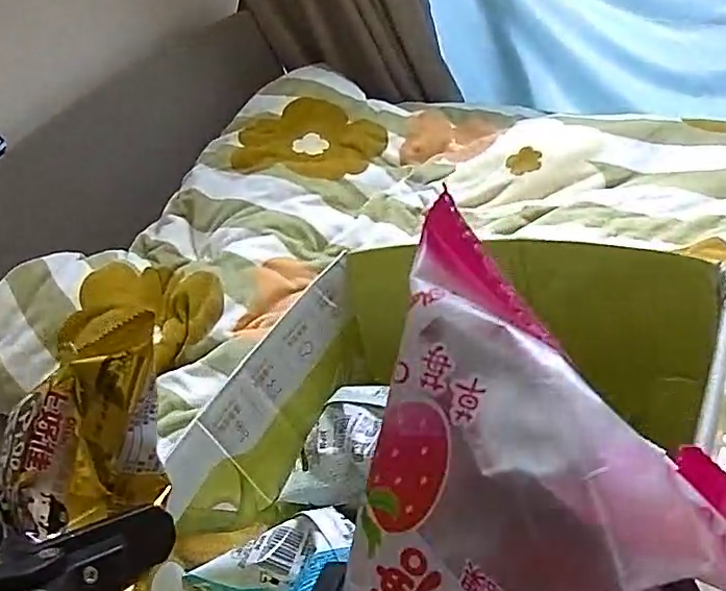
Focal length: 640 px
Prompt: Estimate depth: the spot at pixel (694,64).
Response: 120.0 cm

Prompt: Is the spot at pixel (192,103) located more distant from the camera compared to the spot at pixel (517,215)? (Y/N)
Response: Y

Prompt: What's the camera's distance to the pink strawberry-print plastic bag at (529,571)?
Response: 7.6 cm

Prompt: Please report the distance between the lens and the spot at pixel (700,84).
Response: 121.7 cm

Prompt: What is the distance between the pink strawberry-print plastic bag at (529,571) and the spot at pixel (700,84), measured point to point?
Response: 143.1 cm

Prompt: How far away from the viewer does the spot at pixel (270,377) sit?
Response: 38.5 cm

